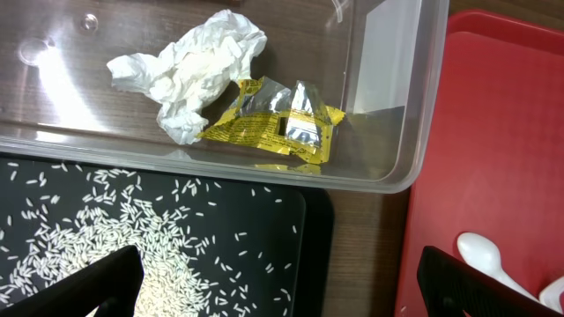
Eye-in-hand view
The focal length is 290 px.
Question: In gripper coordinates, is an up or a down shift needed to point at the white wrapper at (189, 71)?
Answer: up

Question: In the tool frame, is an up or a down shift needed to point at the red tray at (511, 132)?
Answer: down

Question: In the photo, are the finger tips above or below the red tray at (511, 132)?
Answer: below

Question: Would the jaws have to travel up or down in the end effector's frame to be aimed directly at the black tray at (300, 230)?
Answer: down

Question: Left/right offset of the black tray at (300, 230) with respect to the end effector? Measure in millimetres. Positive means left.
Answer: -15

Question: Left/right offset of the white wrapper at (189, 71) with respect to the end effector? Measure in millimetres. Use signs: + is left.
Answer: 62

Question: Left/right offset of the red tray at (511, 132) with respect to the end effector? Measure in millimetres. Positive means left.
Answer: -230

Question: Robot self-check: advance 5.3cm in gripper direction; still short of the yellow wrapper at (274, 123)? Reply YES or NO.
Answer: YES

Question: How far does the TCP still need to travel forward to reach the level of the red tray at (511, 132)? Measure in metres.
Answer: 0.197

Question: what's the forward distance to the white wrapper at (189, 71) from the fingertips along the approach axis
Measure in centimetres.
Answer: 12.6

